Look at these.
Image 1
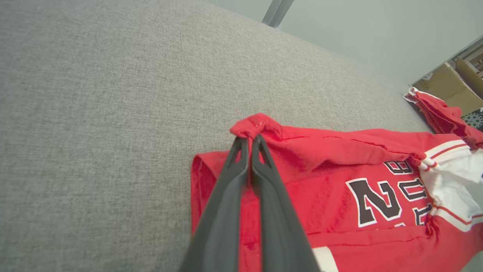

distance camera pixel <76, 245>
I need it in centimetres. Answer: 9.2
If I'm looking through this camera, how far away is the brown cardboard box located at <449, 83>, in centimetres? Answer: 87.3
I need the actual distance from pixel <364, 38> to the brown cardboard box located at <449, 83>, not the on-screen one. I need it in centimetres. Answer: 58.8
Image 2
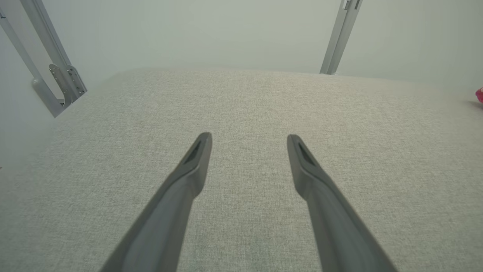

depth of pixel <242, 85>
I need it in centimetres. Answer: 35.3
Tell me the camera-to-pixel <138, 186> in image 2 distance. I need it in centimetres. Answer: 19.6
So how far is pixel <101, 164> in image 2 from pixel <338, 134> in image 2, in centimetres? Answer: 29.8
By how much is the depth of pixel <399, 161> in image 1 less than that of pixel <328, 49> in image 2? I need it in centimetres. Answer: 43.1
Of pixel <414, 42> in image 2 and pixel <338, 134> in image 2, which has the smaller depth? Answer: pixel <338, 134> in image 2
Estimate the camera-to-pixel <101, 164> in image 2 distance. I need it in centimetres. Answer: 21.3
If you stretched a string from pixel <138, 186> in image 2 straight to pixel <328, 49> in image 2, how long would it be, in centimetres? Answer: 73.4
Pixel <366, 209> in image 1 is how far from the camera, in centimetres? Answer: 18.0
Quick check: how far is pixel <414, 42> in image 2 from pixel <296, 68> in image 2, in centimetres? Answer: 44.2
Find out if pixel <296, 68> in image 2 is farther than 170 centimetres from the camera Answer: no
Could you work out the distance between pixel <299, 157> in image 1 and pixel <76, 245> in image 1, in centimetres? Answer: 14.9
